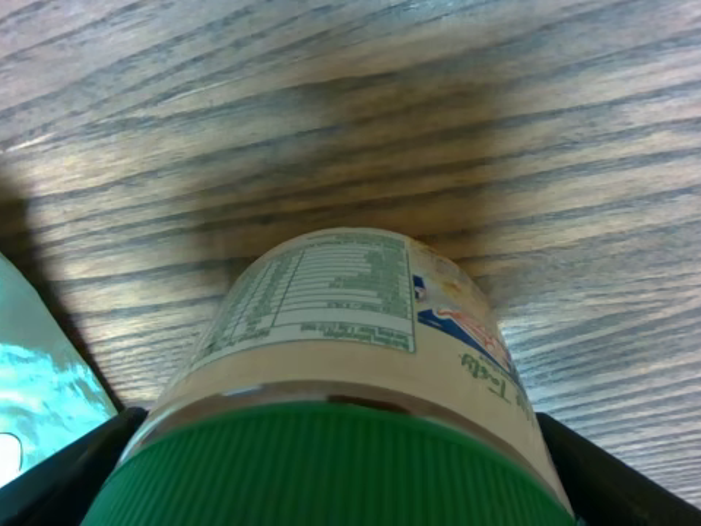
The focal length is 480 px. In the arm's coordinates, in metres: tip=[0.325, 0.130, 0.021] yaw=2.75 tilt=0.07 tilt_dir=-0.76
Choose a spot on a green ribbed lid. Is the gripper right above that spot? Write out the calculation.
Green ribbed lid: pixel (304, 462)
Where the gripper would land: (347, 353)
Error right in the picture ≈ -0.002 m
Error up in the picture ≈ 0.027 m (measured in the arm's xy plane; from this camera angle, the point appears below the landing spot)
Picture right, in the arm's axes = (cos(yaw), sin(yaw)) = (cos(2.75), sin(2.75)) = (-0.924, 0.382)
Picture up, in the arm's axes = (-sin(yaw), cos(yaw)) = (-0.382, -0.924)
Move = error right × picture right + error up × picture up = -0.002 × (-0.924, 0.382) + 0.027 × (-0.382, -0.924) = (-0.008, -0.026) m
New position = tip + move = (0.325, 0.130) + (-0.008, -0.026) = (0.317, 0.104) m
Distance to move = √((-0.008)² + (-0.026)²) = 0.027 m
Lined up (within 0.02 m)? 0.027 ≥ 0.02, so no
